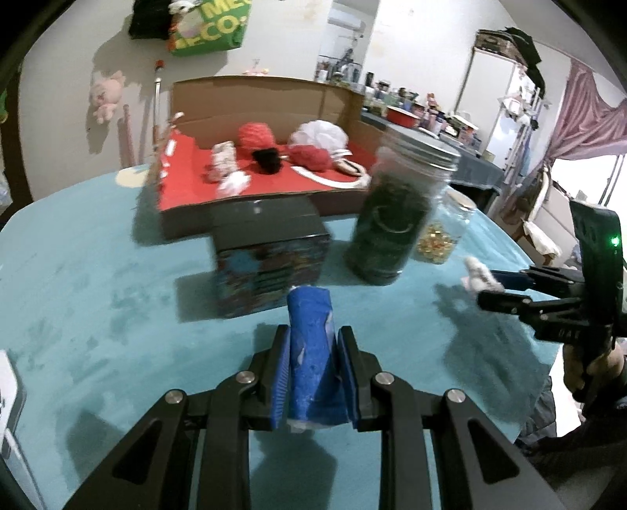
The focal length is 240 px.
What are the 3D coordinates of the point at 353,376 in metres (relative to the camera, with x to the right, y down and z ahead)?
(0.014, 0.037, 0.079)

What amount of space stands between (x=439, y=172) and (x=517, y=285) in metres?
0.15

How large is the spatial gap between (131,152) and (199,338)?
1243 mm

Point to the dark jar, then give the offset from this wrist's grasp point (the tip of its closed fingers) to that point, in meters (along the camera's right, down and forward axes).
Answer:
(396, 220), offset (0.058, -0.071, 0.029)

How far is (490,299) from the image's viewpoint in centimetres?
15.8

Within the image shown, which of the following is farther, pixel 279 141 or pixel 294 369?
pixel 279 141

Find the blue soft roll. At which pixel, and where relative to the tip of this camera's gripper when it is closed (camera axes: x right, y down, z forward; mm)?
[314,353], offset (0, 1, -28)

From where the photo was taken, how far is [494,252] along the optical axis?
304 mm

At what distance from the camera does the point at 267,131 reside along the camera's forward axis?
32.9cm

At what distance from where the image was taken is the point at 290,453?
4.00 inches

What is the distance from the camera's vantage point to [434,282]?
0.732 ft

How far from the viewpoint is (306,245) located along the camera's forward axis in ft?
0.43

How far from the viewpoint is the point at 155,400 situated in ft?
0.34

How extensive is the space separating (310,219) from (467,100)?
7.150 feet

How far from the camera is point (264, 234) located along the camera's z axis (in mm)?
121

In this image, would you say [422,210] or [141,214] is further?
[141,214]

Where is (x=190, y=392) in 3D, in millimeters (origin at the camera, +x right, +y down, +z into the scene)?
(-71, 69, 113)

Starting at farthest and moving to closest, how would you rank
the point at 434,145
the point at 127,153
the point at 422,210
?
1. the point at 127,153
2. the point at 422,210
3. the point at 434,145

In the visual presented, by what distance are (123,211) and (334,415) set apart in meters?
0.29

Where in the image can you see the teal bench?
[98,294]
